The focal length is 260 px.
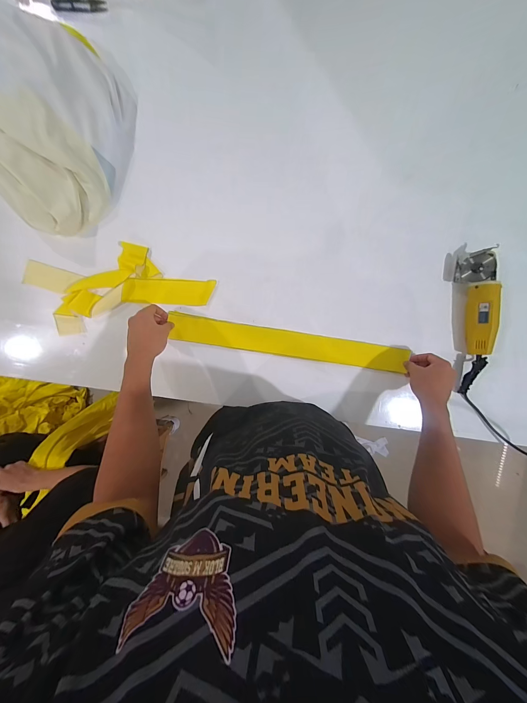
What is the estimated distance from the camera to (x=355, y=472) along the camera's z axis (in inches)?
12.63

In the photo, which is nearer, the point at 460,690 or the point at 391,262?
the point at 460,690

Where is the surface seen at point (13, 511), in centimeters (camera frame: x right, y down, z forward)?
(-78.1, 50.0, 80.0)

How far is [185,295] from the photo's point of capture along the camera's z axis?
0.633 meters

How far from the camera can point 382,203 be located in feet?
1.934

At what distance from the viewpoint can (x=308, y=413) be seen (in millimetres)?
447

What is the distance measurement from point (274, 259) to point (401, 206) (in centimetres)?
31.0

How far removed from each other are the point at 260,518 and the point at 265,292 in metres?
0.507

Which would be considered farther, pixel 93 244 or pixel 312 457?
pixel 93 244

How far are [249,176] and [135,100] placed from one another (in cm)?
30.7

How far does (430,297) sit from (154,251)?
2.244 ft

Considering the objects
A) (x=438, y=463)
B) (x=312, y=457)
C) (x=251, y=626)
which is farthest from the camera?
(x=438, y=463)

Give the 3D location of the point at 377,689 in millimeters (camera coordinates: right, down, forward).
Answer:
(64, 191, 144)

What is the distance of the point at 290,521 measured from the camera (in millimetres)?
232

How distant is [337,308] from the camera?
65.3cm

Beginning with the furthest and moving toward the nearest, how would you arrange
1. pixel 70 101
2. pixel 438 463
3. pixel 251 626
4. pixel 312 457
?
pixel 70 101 → pixel 438 463 → pixel 312 457 → pixel 251 626

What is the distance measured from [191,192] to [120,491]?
0.623 meters

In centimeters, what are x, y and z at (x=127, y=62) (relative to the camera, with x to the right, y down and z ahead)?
(-30.1, -64.0, 56.7)

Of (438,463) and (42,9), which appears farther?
(42,9)

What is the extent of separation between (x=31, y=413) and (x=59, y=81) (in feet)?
4.365

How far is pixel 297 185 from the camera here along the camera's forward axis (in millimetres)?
594

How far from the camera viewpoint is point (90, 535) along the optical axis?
0.937ft

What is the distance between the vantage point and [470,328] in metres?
0.613
